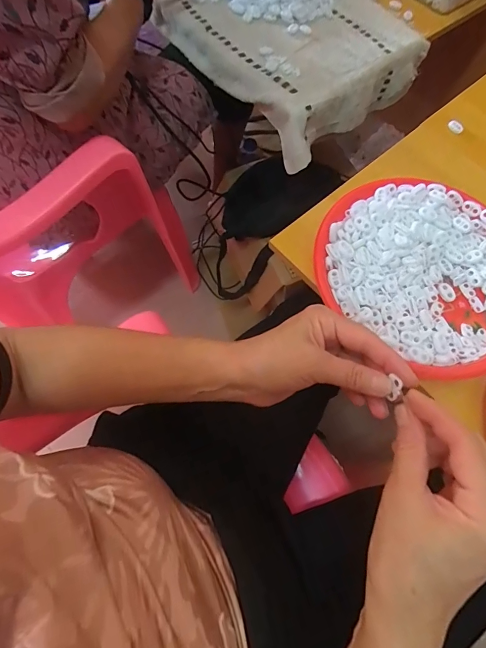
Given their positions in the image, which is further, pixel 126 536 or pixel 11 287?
pixel 11 287

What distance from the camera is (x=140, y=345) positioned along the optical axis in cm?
33.5

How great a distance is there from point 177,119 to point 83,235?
0.799 feet

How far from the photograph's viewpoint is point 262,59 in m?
0.52

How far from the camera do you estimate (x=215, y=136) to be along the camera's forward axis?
0.79 meters

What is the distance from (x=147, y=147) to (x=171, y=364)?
421mm

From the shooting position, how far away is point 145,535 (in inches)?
12.04

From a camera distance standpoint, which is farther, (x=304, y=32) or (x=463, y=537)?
(x=304, y=32)

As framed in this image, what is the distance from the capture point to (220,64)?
543mm

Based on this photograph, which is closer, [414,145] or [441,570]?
[441,570]

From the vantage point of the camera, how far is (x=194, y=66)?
57.9 cm

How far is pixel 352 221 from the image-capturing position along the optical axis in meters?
0.42

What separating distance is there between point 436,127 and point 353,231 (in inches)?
9.09

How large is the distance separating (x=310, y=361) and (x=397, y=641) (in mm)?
155

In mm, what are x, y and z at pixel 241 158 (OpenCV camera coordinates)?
(-2, -404, 882)

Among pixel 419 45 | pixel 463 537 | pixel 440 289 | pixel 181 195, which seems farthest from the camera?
pixel 181 195

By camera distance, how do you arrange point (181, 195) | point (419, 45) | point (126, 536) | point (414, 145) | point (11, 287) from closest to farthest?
point (126, 536), point (414, 145), point (419, 45), point (11, 287), point (181, 195)

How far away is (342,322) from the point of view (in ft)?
0.94

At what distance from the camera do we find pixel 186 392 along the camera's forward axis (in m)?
0.32

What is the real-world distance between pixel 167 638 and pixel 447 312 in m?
0.36

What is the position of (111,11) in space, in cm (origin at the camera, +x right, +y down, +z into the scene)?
(-16.7, -39.9, 45.2)

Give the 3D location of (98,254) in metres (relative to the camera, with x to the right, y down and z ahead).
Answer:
(-0.354, -0.180, 0.959)

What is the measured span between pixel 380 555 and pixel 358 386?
0.10 meters
